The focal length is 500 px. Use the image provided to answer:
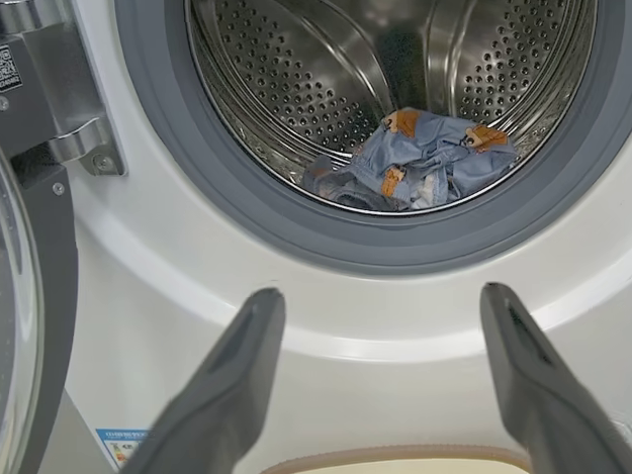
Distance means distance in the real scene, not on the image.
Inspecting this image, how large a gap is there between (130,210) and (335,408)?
0.790 feet

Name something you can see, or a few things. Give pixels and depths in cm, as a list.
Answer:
- clothes (417, 159): 46.6 cm

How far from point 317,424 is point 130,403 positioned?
0.163 m

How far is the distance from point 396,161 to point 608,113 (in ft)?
0.668

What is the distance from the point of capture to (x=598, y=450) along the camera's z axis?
0.207 feet

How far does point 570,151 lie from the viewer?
324 mm

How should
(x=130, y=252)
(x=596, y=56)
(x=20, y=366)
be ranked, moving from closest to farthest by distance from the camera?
1. (x=20, y=366)
2. (x=596, y=56)
3. (x=130, y=252)

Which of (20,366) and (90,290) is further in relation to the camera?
(90,290)

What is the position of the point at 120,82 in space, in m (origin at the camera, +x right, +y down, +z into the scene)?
(-0.120, -0.096, 0.328)

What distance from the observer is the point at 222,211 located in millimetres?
377

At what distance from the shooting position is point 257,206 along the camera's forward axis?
1.220ft

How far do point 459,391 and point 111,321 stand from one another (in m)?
0.291

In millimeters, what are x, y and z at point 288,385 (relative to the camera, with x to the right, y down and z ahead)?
(-22, 127, 444)

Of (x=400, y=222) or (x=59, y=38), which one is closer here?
(x=59, y=38)

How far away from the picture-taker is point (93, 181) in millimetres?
368

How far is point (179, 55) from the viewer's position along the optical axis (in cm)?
32.9

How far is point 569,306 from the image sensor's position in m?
0.376

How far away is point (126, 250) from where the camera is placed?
38.9 centimetres
